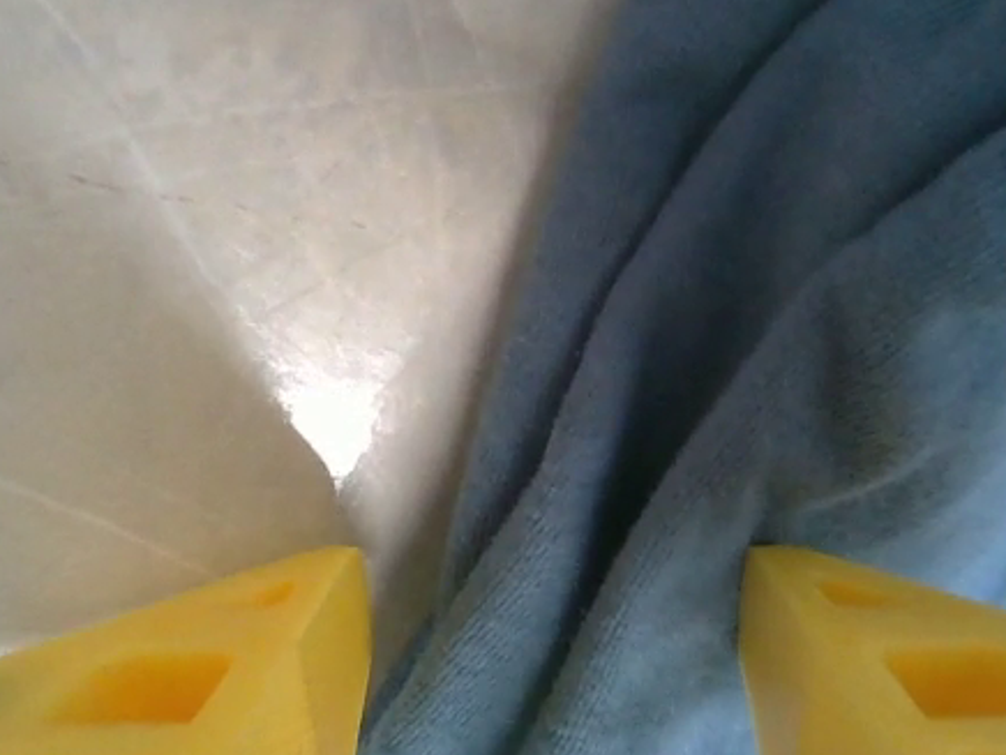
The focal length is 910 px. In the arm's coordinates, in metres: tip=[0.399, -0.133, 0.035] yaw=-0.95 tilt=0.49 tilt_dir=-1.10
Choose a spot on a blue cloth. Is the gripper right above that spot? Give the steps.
Blue cloth: at (912, 282)
Where the gripper would land: (555, 595)
Error right in the image ≈ 0.028 m
Error up in the image ≈ 0.036 m
Image right, in the arm's axes = (cos(yaw), sin(yaw)) = (cos(-0.95), sin(-0.95)) = (0.582, -0.813)
Image up, in the arm's axes = (-sin(yaw), cos(yaw)) = (0.813, 0.582)
Move = error right × image right + error up × image up = 0.028 × (0.582, -0.813) + 0.036 × (0.813, 0.582) = (0.046, -0.002) m
New position = tip + move = (0.399, -0.133) + (0.046, -0.002) = (0.445, -0.135) m
Distance to move = √(0.046² + (-0.002)²) = 0.046 m
Lined up (within 0.02 m)? 0.046 ≥ 0.02, so no
